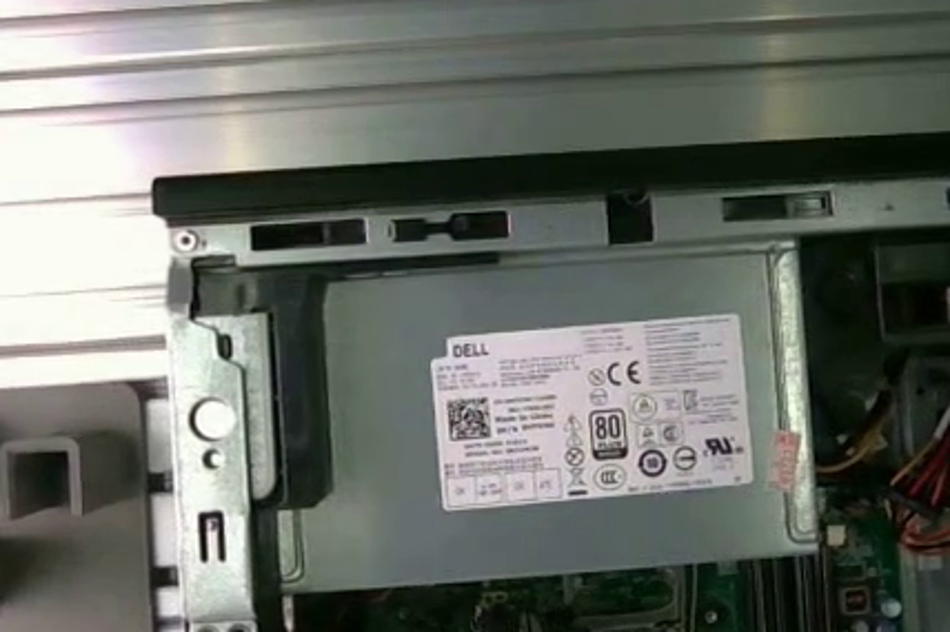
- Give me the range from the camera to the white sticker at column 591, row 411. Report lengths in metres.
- It's about 0.216m away.
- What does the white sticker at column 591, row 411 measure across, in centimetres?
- Best guess: 4.2cm.
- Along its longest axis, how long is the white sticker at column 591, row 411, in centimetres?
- Approximately 7.6cm.
